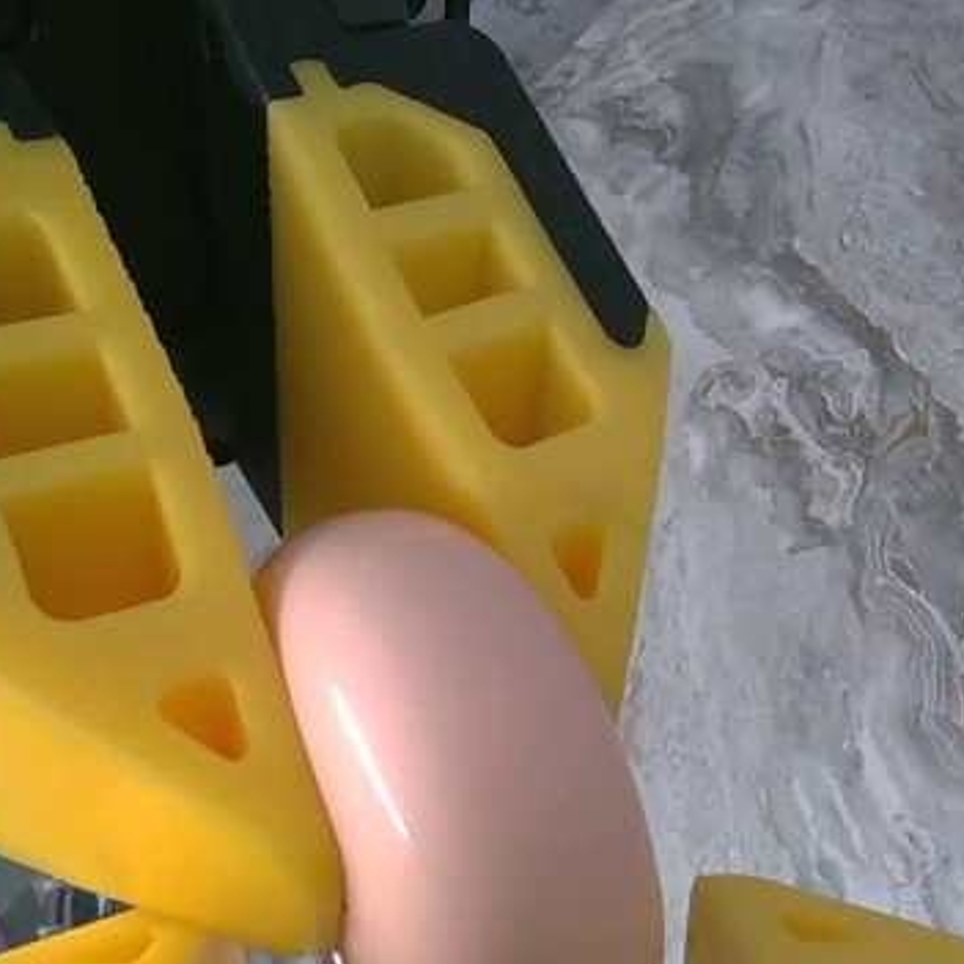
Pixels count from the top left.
the case from gripper fingertips (inches): 1.3
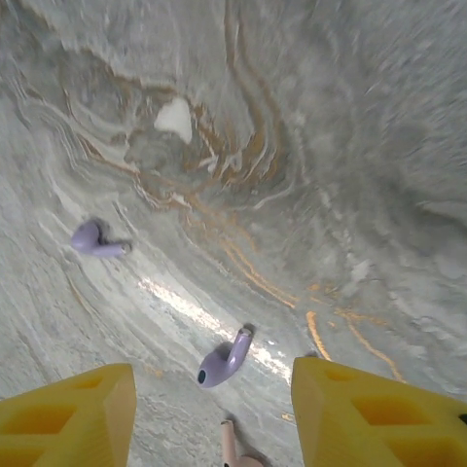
the lilac earbud from gripper fingertips (inches): 3.3
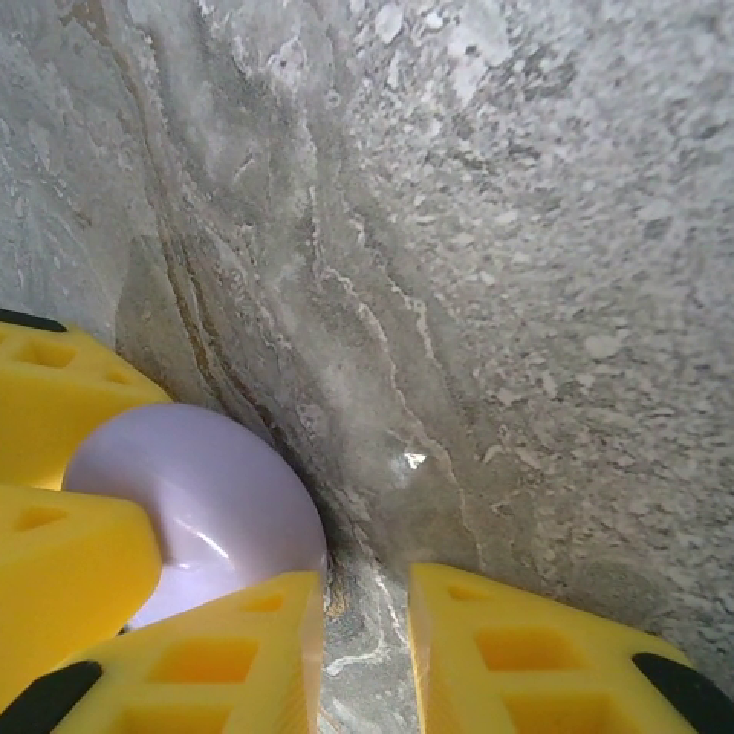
the case near [196, 513] from gripper fingertips (inches): 1.2
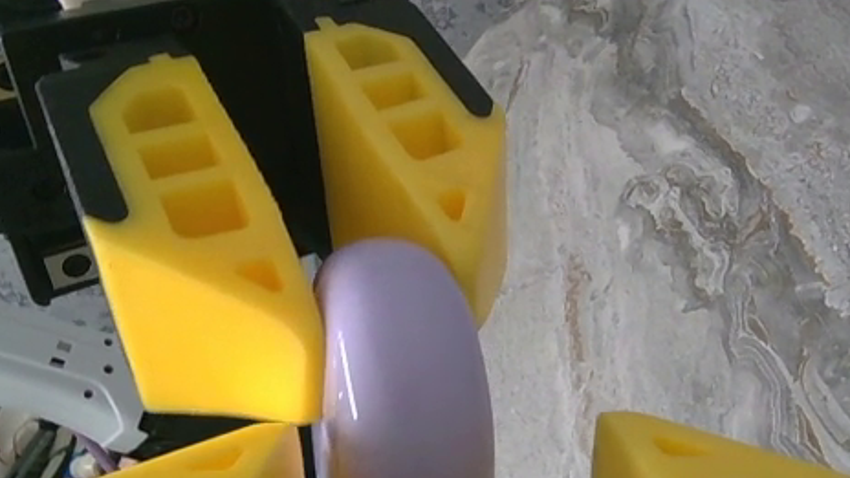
the lilac case near [405, 416] from gripper fingertips (inches): 0.5
